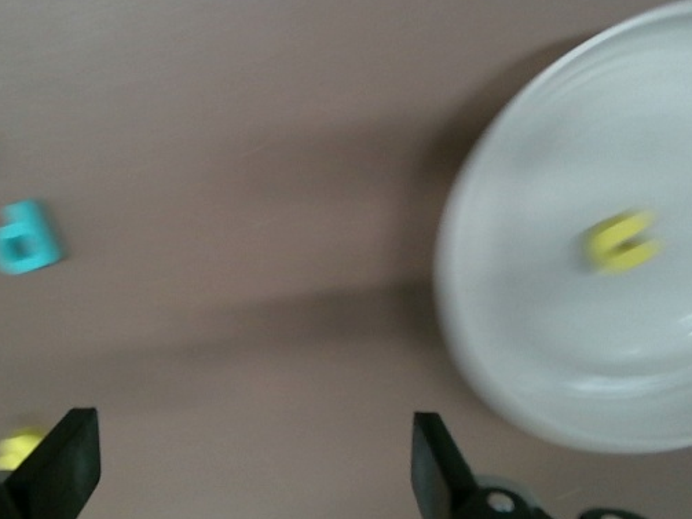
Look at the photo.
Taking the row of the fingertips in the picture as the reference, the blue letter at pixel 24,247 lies above it.
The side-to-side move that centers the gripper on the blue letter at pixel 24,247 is 115 mm to the left.
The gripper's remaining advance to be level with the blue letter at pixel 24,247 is 89 mm.
